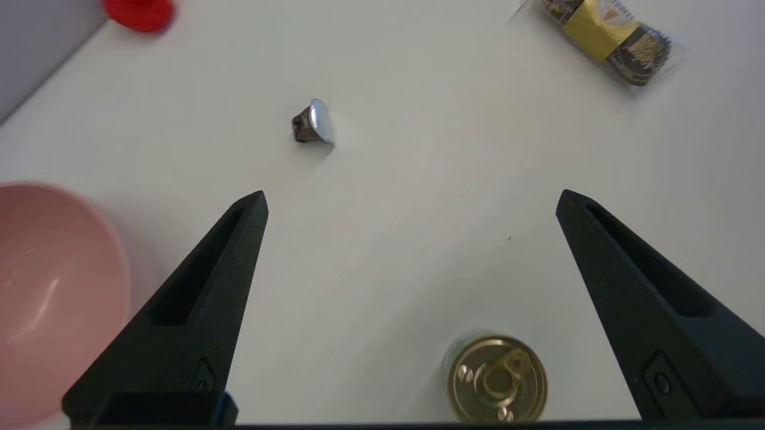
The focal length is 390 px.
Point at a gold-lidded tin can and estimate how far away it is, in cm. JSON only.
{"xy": [495, 375], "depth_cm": 25.5}
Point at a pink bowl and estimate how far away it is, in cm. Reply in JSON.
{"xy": [64, 278], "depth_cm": 29.0}
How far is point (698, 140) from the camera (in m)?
0.30
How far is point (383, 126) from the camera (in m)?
0.32
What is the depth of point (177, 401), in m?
0.06
